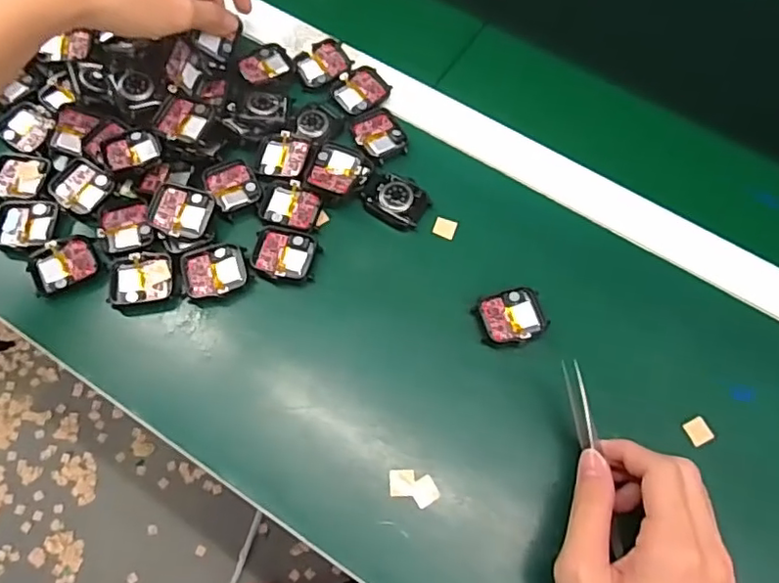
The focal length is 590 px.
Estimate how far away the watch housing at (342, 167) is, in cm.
44.4
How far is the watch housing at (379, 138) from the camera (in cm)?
46.5
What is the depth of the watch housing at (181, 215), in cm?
42.2
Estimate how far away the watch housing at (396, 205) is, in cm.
44.2
